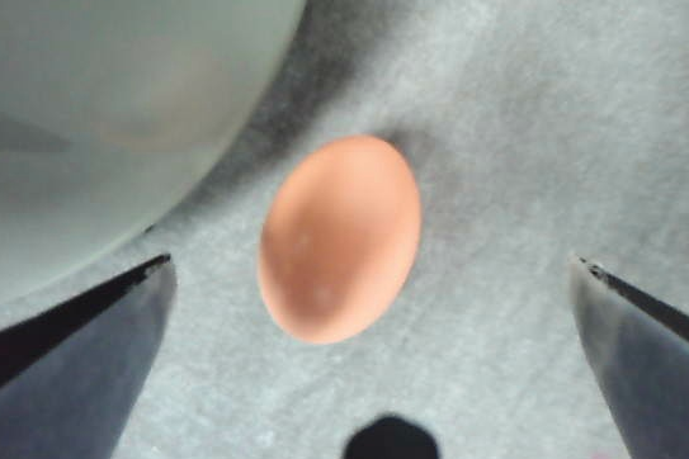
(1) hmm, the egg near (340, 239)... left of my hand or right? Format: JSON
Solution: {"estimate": "left"}
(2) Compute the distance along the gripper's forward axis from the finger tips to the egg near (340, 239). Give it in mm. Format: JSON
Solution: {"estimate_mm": 15}
